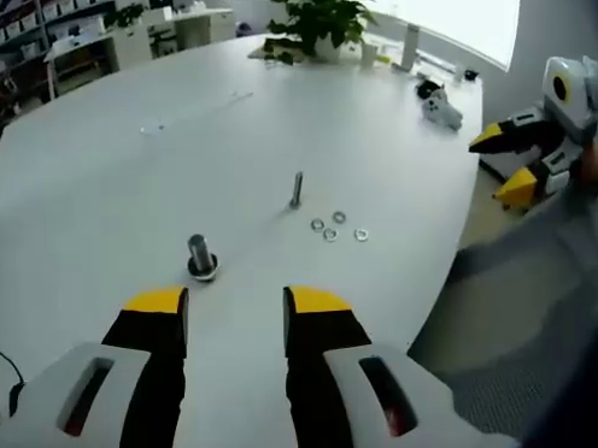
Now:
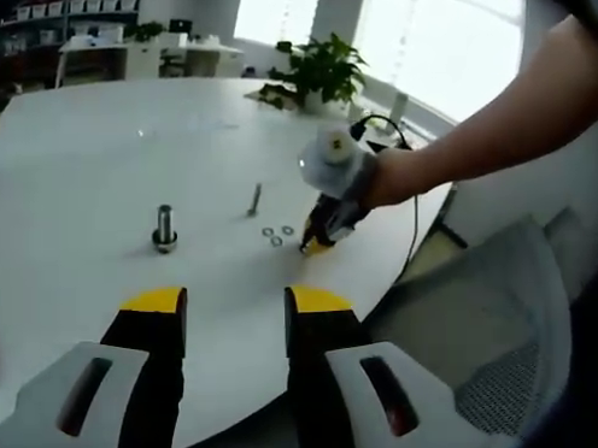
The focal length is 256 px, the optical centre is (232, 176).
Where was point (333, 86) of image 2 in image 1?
[340, 28]
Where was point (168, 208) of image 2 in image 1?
[200, 239]
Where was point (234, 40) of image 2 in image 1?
[220, 0]
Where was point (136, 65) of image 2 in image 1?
[126, 52]
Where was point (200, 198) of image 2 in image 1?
[231, 196]
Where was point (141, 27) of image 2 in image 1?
[121, 12]
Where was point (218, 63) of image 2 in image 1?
[211, 26]
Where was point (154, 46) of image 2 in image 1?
[140, 27]
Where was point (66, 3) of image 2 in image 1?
[39, 12]
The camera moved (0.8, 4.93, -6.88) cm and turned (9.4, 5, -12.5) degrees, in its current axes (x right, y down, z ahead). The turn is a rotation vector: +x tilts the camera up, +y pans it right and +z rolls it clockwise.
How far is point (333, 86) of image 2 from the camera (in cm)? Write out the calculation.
In image 1: (340, 28)
Lens distortion: too large to triangulate
Depth ≈ 87.9 cm
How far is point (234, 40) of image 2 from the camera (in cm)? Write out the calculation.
In image 1: (220, 0)
Lens distortion: too large to triangulate
Depth ≈ 399.3 cm
